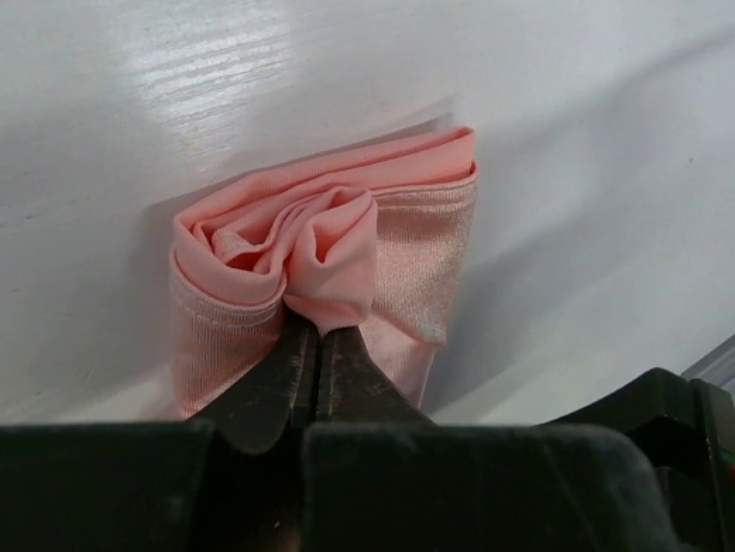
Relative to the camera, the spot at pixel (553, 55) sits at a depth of 15.4 cm.
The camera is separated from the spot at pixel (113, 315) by 11.9 cm.
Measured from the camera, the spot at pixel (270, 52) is 10.6 cm away.
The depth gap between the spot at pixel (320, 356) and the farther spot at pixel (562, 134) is 6.9 cm.
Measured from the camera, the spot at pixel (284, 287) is 12.1 cm away.
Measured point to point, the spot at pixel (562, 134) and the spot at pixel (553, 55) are 3.1 cm apart.
